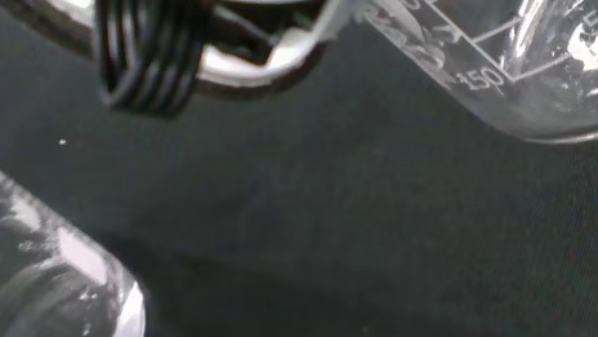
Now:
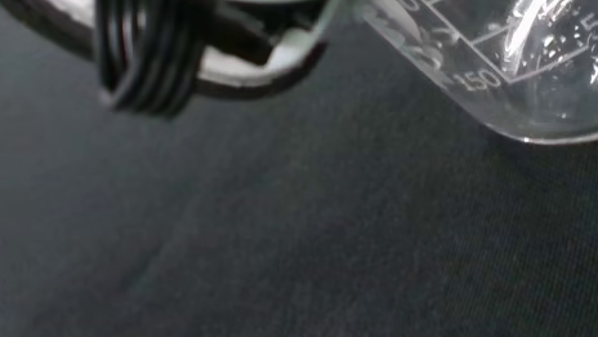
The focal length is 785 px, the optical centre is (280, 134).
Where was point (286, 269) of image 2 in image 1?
[383, 238]
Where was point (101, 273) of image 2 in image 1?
[203, 195]
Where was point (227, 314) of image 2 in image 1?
[332, 261]
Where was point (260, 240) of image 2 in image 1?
[357, 208]
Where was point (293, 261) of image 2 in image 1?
[388, 233]
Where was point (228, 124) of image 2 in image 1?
[316, 92]
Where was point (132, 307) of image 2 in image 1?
[240, 234]
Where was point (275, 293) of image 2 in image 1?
[374, 255]
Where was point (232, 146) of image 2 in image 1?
[322, 115]
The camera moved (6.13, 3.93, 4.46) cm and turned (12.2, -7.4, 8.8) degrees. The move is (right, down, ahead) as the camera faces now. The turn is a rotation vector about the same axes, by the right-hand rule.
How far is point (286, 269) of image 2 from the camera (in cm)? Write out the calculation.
Same point in image 1: (383, 238)
Lens distortion: small
Corrected for the turn = (383, 238) rotated by (-12.2, 7.4, -8.8) degrees = (526, 394)
Shift in x = 526 - 286 = 240 px
Pixels from centre = 526 - 280 = 246 px
Depth = (focal length × move right - pixels from centre × move ahead) / shift = (785 × 6.13 - 246 × 4.46) / 240 = (4812.05 - 1097.16) / 240 = 3714.89 / 240 = 15.5 cm
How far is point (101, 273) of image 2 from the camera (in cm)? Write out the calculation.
Same point in image 1: (203, 195)
Lens distortion: small
Corrected for the turn = (203, 195) rotated by (-12.2, 7.4, -8.8) degrees = (327, 371)
Shift in x = 327 - 101 = 226 px
Pixels from centre = 327 - 280 = 47 px
Depth = (focal length × move right - pixels from centre × move ahead) / shift = (785 × 6.13 - 47 × 4.46) / 226 = (4812.05 - 209.62) / 226 = 4602.43 / 226 = 20.4 cm
